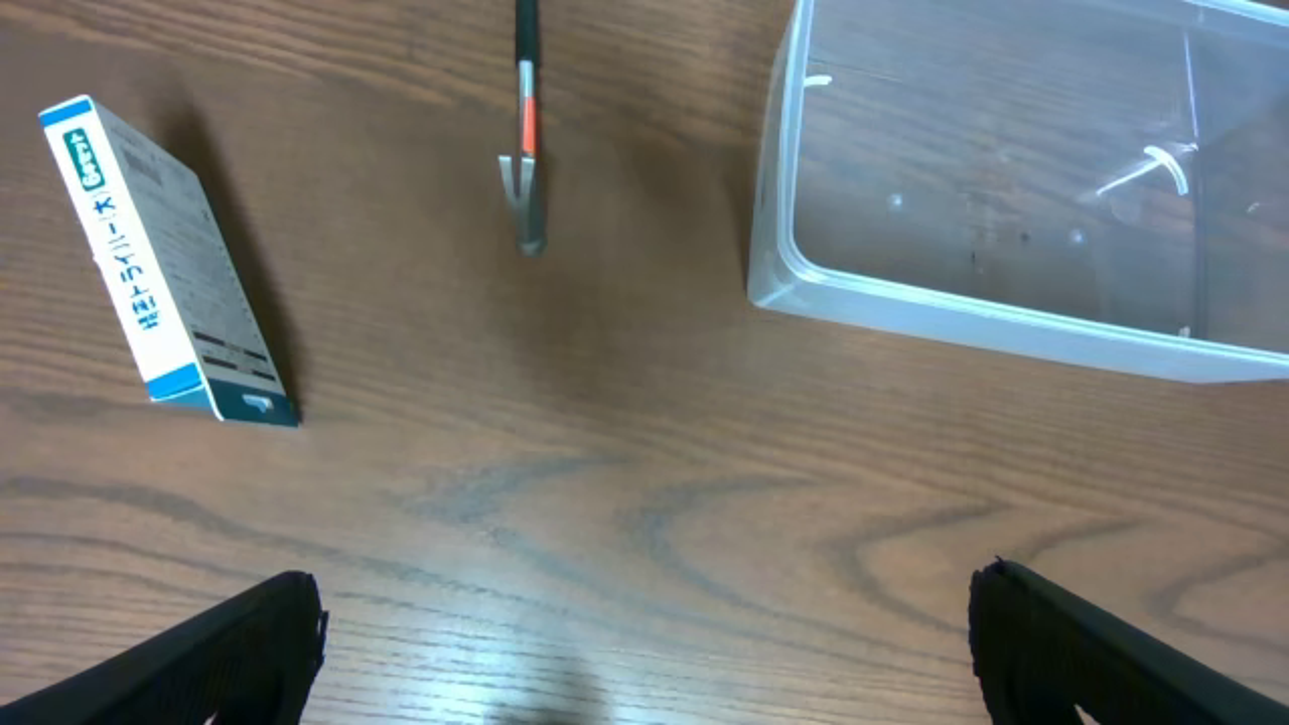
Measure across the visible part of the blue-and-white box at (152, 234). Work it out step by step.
Actual size ≈ 14.7 cm
Opposite edges: (99, 105), (228, 420)
Size in pixels = √((228 - 99)² + (420 - 105)²) = 340 px
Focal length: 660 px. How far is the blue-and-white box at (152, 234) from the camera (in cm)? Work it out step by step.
Depth = focal length × actual size / size in pixels = 660 × 14.7 / 340 = 28.5 cm
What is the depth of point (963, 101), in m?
0.408
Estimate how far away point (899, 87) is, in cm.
40.3
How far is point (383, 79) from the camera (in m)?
0.361
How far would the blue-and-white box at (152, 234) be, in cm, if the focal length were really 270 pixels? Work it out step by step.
Depth = focal length × actual size / size in pixels = 270 × 14.7 / 340 = 11.7 cm
